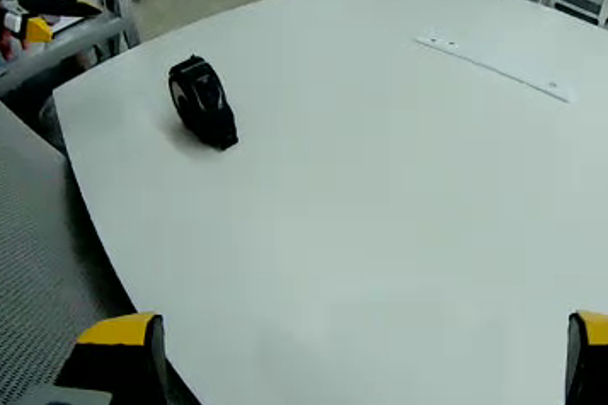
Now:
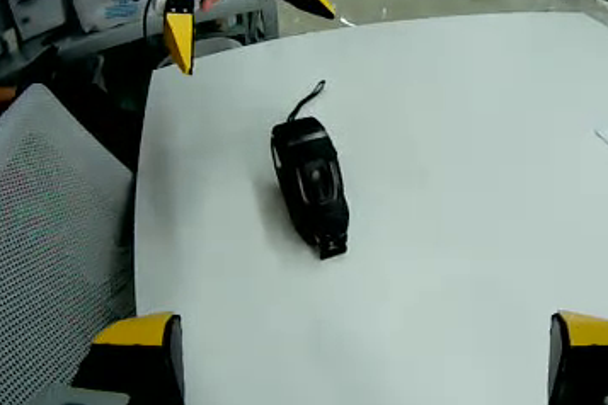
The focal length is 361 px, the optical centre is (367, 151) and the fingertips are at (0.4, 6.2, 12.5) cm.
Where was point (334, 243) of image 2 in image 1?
[228, 135]
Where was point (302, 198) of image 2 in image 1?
[200, 107]
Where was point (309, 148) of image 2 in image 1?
[196, 70]
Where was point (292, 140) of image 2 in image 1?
[183, 69]
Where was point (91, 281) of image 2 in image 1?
[58, 247]
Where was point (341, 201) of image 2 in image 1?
[226, 106]
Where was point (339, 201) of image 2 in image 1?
[225, 106]
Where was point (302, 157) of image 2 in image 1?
[193, 76]
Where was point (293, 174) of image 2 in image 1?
[190, 89]
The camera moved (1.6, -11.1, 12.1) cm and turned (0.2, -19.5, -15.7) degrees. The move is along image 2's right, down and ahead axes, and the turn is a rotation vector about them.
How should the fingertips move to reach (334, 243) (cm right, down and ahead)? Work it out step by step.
Match in image 1: (228, 135)
Lens distortion: small
Without the rotation = (228, 135) rotated by (-0.2, 19.5, 15.7) degrees = (364, 119)
Shift in y = 119 - 243 = -124 px
Pixels from centre = 119 - 151 = -32 px
Depth = (focal length * move down - pixels from centre * move ahead) / shift = (361 * (-11.1) - (-32) * 12.1) / (-124) = (-4007.1 - (-387.2)) / (-124) = -3619.9 / (-124) = 29.2 cm
Right of the camera ~ -2.8 cm
Down from the camera ~ 7.6 cm
Offset = (right, down, depth) - fingertips = (-2.8, 7.6, 29.2) - (0.4, 6.2, 12.5) = (-3.2, 1.4, 16.7) cm
If I closed now, would that point be between the fingertips? no
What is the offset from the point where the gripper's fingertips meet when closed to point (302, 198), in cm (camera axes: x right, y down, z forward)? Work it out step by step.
Match in image 1: (200, 107)
Lens distortion: too large to triangulate
Depth ~ 27.4 cm
Right of the camera = (x - centre x) * depth / focal length = (302 - 367) * 27.4 / 361 = -4.9 cm
Down from the camera = (y - centre y) * depth / focal length = (198 - 151) * 27.4 / 361 = 3.6 cm
Offset = (right, down, depth) - fingertips = (-4.9, 3.6, 27.4) - (0.4, 6.2, 12.5) = (-5.3, -2.6, 14.9) cm
If I closed now, would that point be between the fingertips? no
